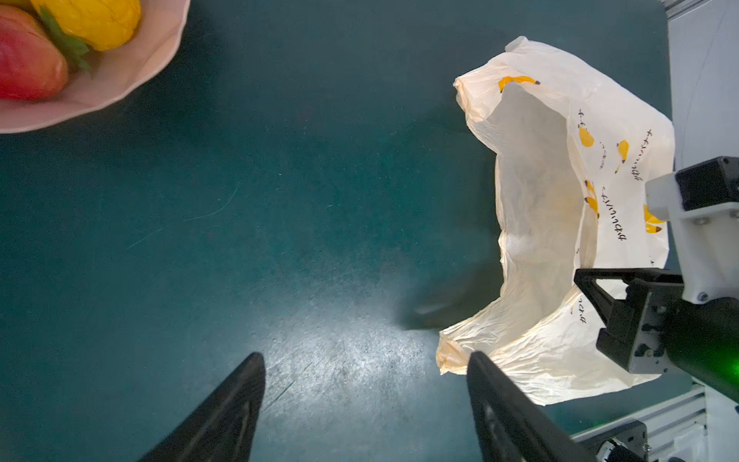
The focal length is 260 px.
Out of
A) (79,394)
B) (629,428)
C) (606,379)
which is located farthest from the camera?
(629,428)

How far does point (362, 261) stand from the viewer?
0.297 metres

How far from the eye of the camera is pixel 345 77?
29.5 cm

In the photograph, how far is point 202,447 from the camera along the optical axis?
60mm

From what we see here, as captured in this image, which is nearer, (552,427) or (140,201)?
(552,427)

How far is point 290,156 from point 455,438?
15.05 inches

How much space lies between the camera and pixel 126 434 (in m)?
0.224

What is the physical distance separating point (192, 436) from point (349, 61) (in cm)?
32.6

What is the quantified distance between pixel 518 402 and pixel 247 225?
251mm

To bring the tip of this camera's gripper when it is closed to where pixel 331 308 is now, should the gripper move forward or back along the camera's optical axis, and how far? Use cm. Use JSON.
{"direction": "forward", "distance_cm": 19.0}

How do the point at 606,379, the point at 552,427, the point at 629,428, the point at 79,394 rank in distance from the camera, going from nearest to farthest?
the point at 552,427, the point at 79,394, the point at 606,379, the point at 629,428

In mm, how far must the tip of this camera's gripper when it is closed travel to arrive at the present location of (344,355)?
212

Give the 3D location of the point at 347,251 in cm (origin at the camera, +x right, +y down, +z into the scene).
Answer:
(-2.1, 2.6, 29.1)

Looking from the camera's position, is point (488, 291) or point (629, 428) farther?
point (629, 428)

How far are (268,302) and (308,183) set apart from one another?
0.122m

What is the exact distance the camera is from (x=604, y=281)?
23.8cm

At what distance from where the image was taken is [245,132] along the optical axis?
0.260 m

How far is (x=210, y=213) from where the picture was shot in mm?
249

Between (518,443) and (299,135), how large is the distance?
0.913ft

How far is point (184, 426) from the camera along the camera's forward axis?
6.4 cm

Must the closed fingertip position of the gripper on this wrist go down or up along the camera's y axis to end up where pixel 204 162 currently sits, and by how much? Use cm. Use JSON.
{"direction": "up", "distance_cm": 10.9}

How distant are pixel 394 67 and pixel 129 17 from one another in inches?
9.79

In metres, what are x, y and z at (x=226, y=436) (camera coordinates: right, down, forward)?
(-0.037, 0.052, 0.068)

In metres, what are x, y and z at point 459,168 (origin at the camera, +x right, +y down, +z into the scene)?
(0.123, -0.072, 0.343)

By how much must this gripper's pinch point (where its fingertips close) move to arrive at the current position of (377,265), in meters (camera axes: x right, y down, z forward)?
(0.014, -0.009, 0.209)

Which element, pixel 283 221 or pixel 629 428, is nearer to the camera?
pixel 283 221

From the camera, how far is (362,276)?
11.67 inches
